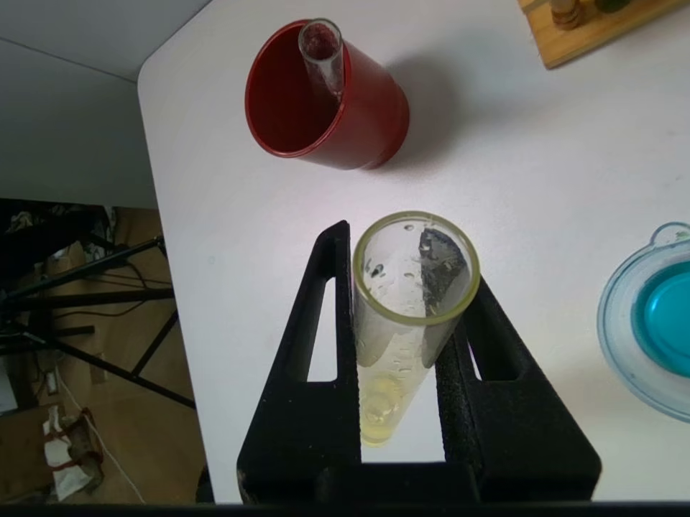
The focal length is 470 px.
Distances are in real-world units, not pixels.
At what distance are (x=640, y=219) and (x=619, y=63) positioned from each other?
9.1 centimetres

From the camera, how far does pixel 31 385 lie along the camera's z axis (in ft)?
7.89

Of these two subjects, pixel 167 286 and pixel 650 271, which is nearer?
pixel 650 271

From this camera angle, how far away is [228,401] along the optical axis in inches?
17.38

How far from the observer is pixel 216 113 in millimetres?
453

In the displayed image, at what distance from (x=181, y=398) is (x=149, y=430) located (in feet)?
1.39

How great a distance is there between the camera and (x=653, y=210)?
0.25 meters

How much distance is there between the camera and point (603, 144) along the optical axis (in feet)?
0.88

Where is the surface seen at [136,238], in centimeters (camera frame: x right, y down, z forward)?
(-83.7, -8.3, 185.8)

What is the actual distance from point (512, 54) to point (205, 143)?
0.30m

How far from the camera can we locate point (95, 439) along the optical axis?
6.846 feet

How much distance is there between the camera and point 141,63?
0.52 metres

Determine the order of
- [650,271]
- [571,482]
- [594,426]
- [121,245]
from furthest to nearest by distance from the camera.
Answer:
1. [121,245]
2. [594,426]
3. [650,271]
4. [571,482]

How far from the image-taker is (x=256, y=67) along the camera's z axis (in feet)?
0.98

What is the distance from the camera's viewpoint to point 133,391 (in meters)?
1.91

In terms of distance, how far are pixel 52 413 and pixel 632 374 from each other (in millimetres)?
2343

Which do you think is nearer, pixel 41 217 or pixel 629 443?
pixel 629 443

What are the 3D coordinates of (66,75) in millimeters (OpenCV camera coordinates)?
(-309, -203, 510)

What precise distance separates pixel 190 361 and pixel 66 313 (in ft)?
6.79

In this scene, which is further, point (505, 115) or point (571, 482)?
point (505, 115)

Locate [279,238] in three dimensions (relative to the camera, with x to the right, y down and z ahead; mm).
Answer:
(-57, -18, 406)

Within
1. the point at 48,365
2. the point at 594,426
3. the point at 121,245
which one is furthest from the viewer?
the point at 48,365
